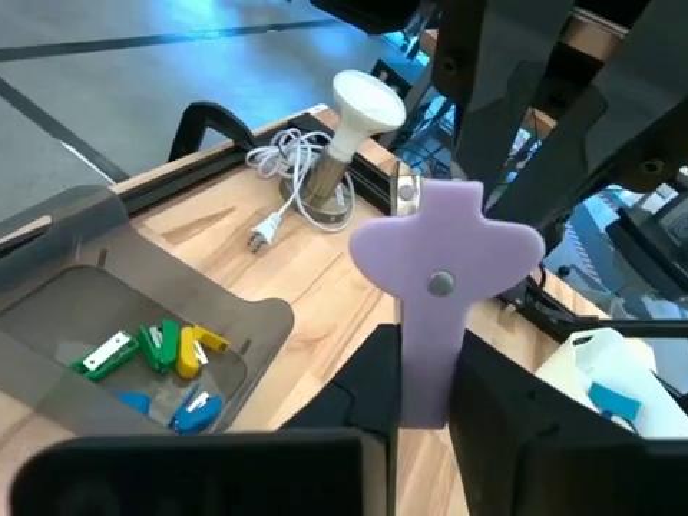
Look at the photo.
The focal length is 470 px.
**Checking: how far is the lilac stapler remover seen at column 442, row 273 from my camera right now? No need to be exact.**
Looking through the camera, the lilac stapler remover seen at column 442, row 273 is about 8 centimeters away.

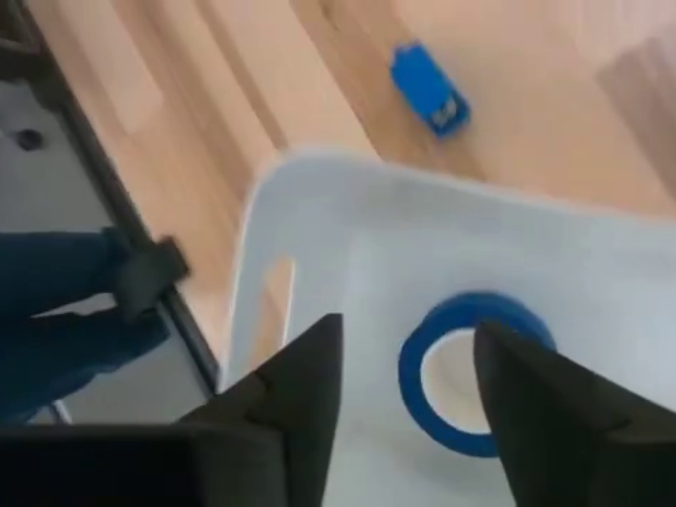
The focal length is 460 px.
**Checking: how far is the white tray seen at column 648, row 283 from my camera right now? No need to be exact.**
Looking through the camera, the white tray seen at column 648, row 283 is about 17 centimeters away.

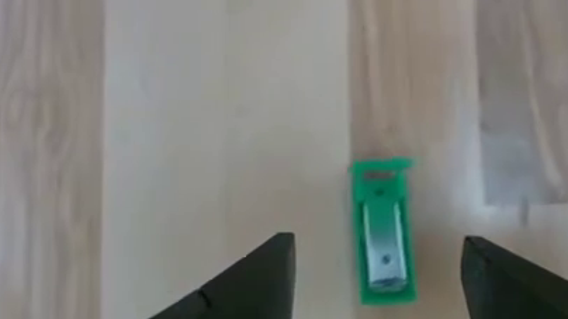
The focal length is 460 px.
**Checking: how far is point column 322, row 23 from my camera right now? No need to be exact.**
Looking through the camera, point column 322, row 23 is about 16 centimeters away.

